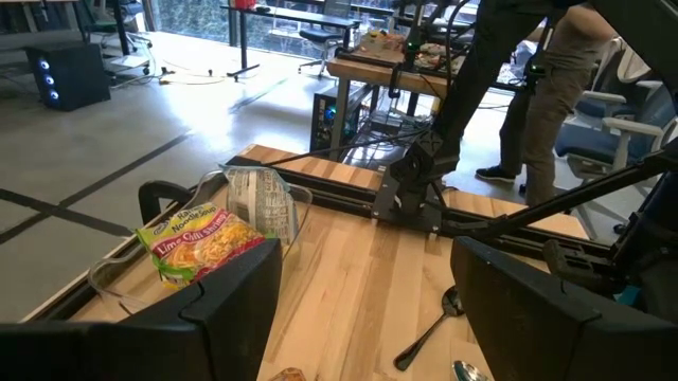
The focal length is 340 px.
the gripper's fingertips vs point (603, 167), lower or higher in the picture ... lower
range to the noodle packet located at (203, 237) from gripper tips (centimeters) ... 35
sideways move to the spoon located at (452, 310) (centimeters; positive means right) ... +14
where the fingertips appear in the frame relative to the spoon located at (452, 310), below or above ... above
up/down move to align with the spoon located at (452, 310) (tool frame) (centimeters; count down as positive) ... +26
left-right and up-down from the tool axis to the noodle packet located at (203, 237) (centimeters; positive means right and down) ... (-18, +14)
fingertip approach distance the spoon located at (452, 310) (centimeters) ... 30
